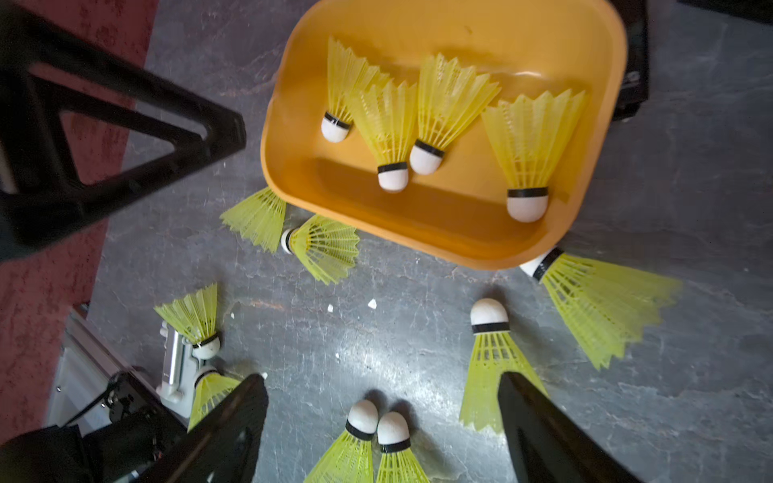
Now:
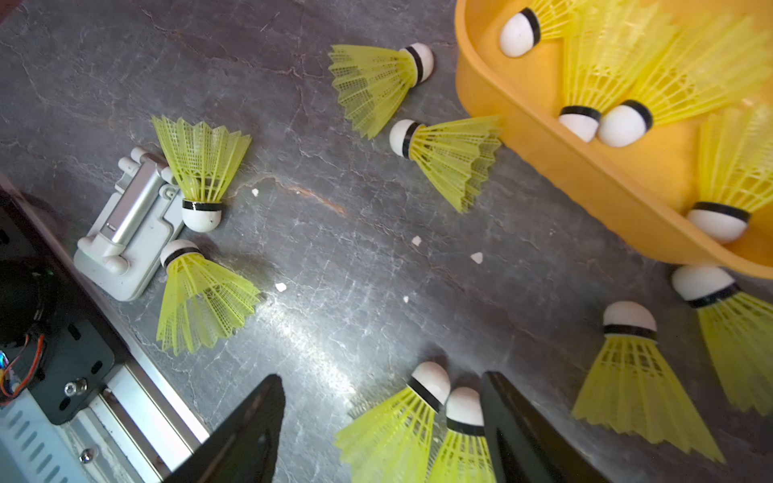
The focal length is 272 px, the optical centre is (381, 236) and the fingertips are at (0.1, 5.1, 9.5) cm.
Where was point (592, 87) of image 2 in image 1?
[385, 149]
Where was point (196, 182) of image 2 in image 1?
[201, 327]
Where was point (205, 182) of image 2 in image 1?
[205, 324]
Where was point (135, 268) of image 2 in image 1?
[186, 395]
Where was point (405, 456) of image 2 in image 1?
out of view
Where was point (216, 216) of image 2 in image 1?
[214, 344]
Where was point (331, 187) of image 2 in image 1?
[270, 293]
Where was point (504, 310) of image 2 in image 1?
[404, 339]
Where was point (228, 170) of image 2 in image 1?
[212, 311]
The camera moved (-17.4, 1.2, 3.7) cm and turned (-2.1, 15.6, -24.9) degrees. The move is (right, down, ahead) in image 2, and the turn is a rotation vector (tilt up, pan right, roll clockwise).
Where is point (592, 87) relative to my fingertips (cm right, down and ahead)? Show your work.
Same point in image 1: (385, 149)
Lens distortion: small
With the camera's turn undone = (385, 149) rotated by (2.1, -15.6, 24.9) degrees = (352, 131)
Shift in x = 352 − 592 = -240 px
Pixels from centre = 352 − 381 = -29 px
Depth = (focal length × move right − pixels from centre × move ahead) / shift = (272 × (-17.4) − (-29) × 3.7) / (-240) = (-4732.8 − (-107.3)) / (-240) = -4625.5 / (-240) = 19.3 cm
Right of the camera ≈ 15.1 cm
Down from the camera ≈ -9.9 cm
Offset = (right, down, depth) − fingertips = (15.1, -9.9, 19.3) − (0.1, 5.1, 9.5) = (15.0, -15.0, 9.8) cm
Would the fingertips close on that exact spot? no
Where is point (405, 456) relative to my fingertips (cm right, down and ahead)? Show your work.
Same point in image 1: out of view, so can't triangulate
Depth ≈ 16.1 cm
Right of the camera ≈ 1.4 cm
Down from the camera ≈ 12.2 cm
Offset = (right, down, depth) − fingertips = (1.4, 12.2, 16.1) − (0.1, 5.1, 9.5) = (1.3, 7.1, 6.6) cm
Would the fingertips close on that exact spot? no
